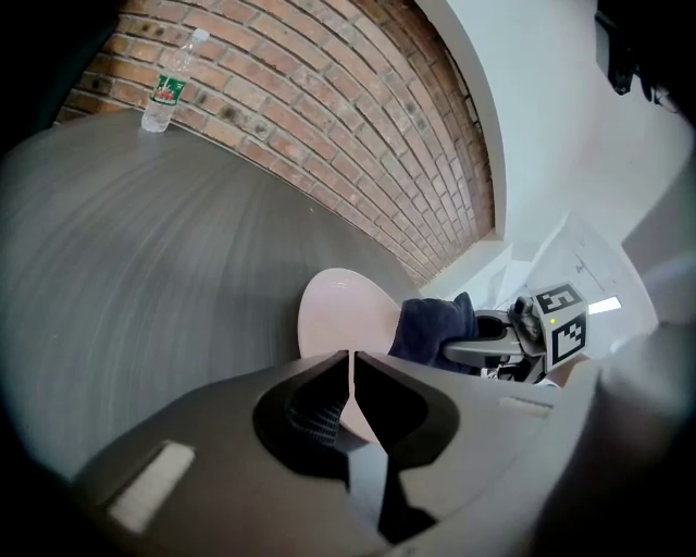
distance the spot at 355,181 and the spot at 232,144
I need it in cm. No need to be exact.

39 centimetres.

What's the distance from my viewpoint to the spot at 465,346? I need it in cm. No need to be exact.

16 centimetres.

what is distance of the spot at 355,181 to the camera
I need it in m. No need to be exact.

0.51 metres.

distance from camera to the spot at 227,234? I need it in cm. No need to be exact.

18 centimetres.

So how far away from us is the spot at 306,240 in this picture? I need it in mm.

309 millimetres.

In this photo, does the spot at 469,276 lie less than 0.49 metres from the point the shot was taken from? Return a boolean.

False

